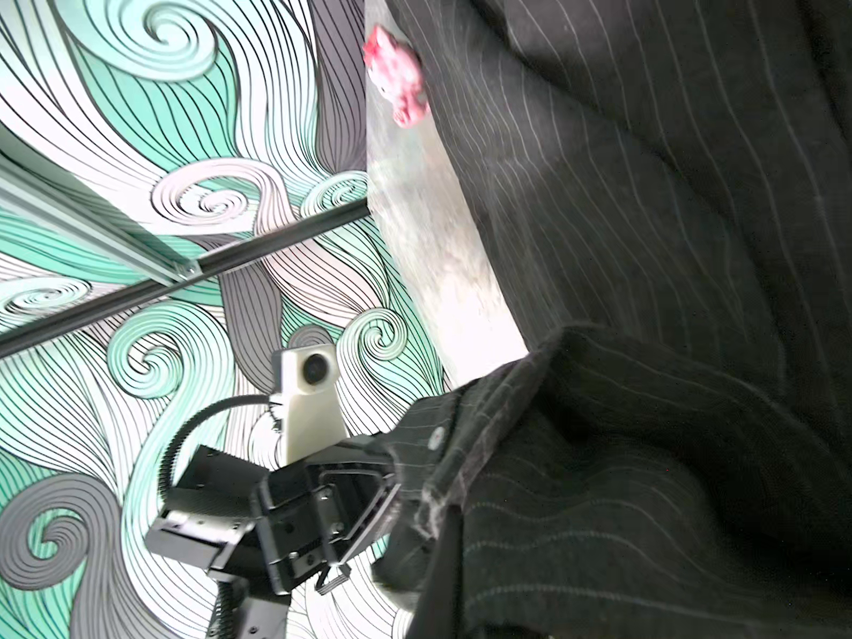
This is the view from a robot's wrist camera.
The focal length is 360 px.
Query: the depth at the small pink toy? I need it in millimeters. Answer in JSON.
Result: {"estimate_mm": 284}
Query: How wide does the hand have to open to take the small pink toy? I need it in millimeters. Answer in JSON.
Result: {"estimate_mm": 41}
